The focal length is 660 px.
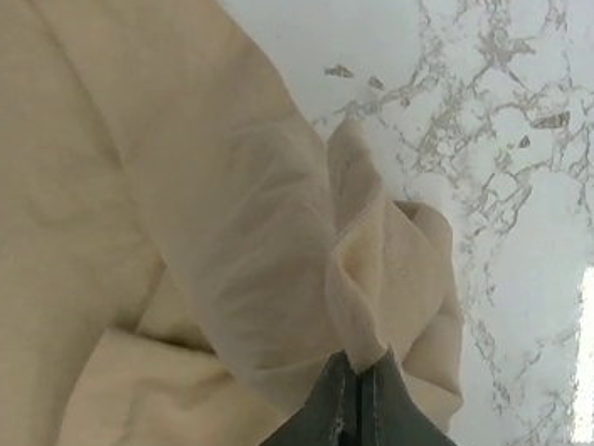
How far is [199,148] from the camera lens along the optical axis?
30.2 cm

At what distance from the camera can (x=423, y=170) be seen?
0.357 m

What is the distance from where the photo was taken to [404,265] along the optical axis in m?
0.325

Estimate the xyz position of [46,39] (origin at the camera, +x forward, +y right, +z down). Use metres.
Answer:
(0.304, -0.107, -0.078)

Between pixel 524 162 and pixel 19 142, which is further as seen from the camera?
pixel 524 162

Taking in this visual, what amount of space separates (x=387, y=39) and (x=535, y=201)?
122 millimetres

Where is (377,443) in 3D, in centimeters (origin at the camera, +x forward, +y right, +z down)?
(9.0, 1.1, 3.1)

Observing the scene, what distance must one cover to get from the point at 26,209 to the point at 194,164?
73 millimetres

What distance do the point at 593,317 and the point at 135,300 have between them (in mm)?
258

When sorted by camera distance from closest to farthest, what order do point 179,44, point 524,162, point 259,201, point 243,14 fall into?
point 259,201 → point 179,44 → point 243,14 → point 524,162

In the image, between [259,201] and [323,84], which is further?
[323,84]

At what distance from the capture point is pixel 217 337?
27.8 cm

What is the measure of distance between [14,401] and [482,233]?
24.6 cm

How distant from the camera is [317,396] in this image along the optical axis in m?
0.113

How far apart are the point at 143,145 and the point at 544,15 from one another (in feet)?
0.771

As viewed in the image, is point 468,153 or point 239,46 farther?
point 468,153

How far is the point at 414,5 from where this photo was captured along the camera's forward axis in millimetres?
360

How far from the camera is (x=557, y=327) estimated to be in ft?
1.205

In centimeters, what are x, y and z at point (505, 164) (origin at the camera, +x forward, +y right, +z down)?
(36.6, 11.8, -3.3)

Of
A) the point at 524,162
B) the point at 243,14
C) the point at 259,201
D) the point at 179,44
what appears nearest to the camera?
the point at 259,201

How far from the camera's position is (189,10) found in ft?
1.030

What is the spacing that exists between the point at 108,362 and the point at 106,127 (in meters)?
0.103

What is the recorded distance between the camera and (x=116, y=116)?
0.302 metres
